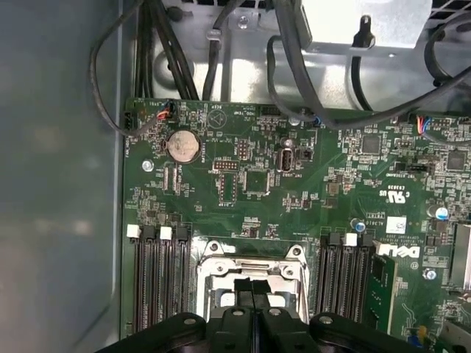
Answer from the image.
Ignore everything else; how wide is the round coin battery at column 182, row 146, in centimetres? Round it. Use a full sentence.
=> Side to side, the width of the round coin battery at column 182, row 146 is about 2 cm.
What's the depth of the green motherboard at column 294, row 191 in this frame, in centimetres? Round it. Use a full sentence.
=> Looking through the camera, the green motherboard at column 294, row 191 is about 20 cm away.
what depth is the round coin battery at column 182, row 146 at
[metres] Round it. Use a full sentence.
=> The distance from the camera to the round coin battery at column 182, row 146 is 0.19 m.
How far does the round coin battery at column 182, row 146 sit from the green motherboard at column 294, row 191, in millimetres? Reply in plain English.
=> Straight-line distance, the green motherboard at column 294, row 191 to the round coin battery at column 182, row 146: 80 mm.
